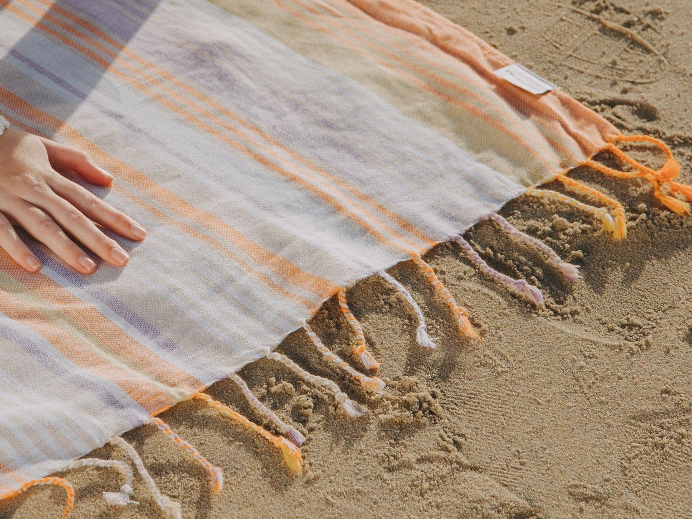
Quick check: how far is the twisted tassel cord at 262,432 from the spot at pixel 116,277?
a. 101 mm
b. 59 mm
c. 171 mm
d. 289 mm
c

Depth estimate for the twisted tassel cord at 262,432, please.
a. 263 mm
b. 501 mm
c. 954 mm
d. 138 mm
c

Would you say the white tassel at 323,383 lies more than 400 mm from where the camera is?
a. No
b. Yes
b

the depth at the spot at pixel 234,398?
a. 982 mm
b. 2798 mm
c. 1973 mm
d. 1392 mm
a

camera to the spot at pixel 116,277 distance pls
a. 1023 mm
b. 1671 mm
c. 626 mm
a

